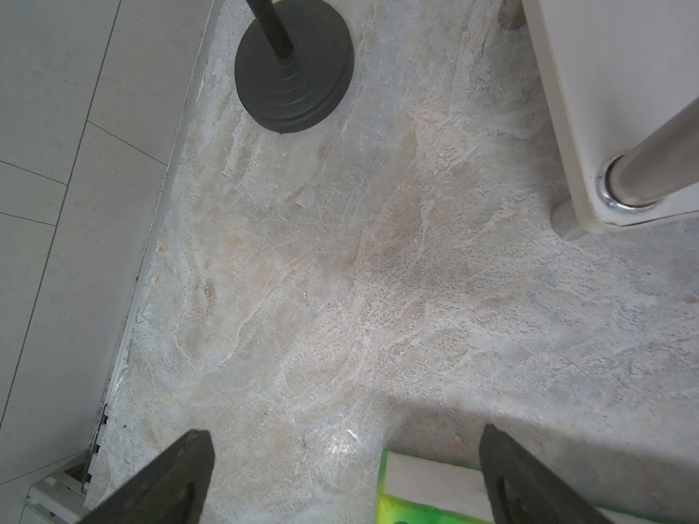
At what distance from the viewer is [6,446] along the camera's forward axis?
0.863ft

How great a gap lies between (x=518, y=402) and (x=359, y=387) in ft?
0.373

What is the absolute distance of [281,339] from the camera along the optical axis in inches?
9.77

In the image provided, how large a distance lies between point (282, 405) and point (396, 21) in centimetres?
32.2

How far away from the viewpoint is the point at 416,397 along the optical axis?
218 mm

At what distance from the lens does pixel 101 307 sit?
30.9 cm

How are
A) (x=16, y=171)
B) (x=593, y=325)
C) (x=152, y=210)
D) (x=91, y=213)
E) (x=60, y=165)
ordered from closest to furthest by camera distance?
1. (x=593, y=325)
2. (x=16, y=171)
3. (x=60, y=165)
4. (x=91, y=213)
5. (x=152, y=210)

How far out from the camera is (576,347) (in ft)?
0.651

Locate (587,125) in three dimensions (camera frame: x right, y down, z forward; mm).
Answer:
(125, -66, 156)

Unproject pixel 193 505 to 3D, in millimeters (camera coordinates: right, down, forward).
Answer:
(-44, 65, 80)

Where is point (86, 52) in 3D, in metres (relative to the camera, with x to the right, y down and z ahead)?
(-0.229, -0.171, 0.261)

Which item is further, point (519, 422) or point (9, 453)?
point (9, 453)

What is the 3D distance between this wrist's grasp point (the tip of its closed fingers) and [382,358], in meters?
0.138

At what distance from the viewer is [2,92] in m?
0.223

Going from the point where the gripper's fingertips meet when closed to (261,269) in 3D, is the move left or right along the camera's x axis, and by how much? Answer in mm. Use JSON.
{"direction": "left", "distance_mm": 78}

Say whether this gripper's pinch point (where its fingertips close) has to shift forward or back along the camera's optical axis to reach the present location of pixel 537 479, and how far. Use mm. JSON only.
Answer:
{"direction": "back", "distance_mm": 27}

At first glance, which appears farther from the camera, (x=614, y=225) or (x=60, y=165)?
(x=60, y=165)

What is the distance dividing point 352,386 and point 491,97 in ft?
0.783

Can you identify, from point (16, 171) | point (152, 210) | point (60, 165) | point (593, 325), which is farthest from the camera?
point (152, 210)

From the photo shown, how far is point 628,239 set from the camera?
20.0 centimetres

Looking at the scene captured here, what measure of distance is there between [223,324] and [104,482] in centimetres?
18.8

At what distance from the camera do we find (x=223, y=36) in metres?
0.303

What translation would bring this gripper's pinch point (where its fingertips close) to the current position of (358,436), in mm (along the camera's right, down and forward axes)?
(7, 74, 131)

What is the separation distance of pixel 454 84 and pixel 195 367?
319 mm

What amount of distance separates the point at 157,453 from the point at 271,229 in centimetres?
21.9

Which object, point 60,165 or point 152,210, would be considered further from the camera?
point 152,210

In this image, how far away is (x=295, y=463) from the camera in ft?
0.763
